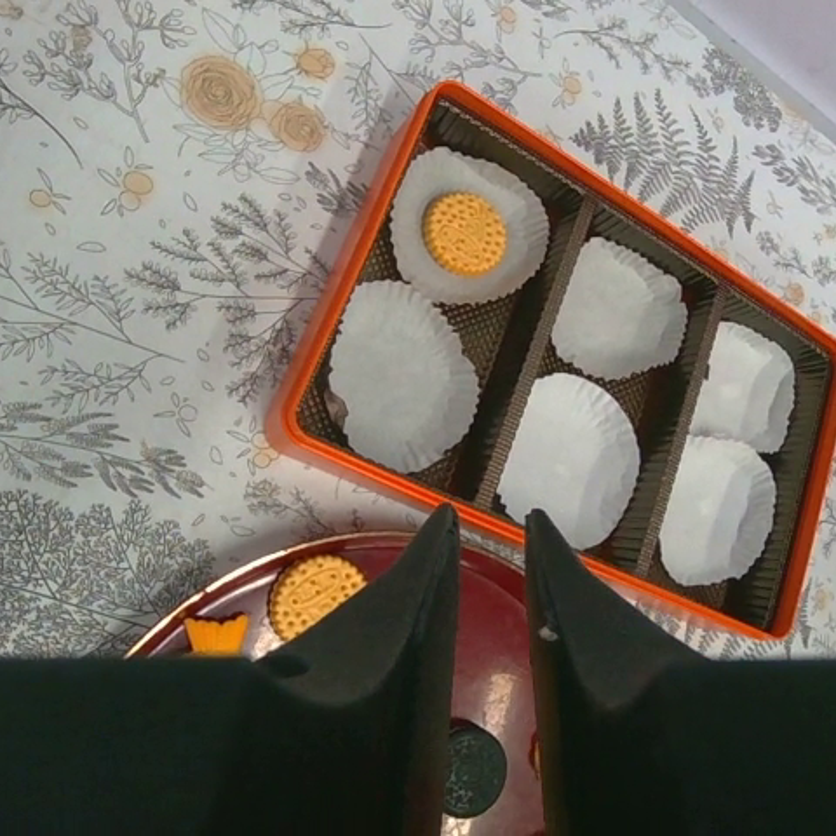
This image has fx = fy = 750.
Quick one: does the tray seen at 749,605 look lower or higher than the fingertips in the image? lower
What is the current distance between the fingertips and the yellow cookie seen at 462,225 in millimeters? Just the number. 299
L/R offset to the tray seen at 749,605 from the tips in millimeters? 155 to the right
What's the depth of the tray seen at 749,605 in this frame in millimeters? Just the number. 467
